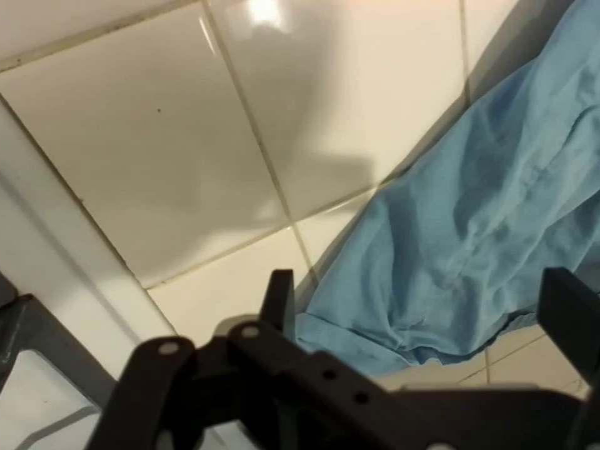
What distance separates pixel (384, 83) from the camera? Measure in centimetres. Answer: 21.4
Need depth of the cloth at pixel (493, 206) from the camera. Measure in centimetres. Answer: 21.5
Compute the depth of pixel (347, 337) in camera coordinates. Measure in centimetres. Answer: 25.0
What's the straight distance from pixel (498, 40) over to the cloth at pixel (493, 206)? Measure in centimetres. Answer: 8.2
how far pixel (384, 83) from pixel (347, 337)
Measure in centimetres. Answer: 13.4
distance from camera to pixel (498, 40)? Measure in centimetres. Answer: 22.0
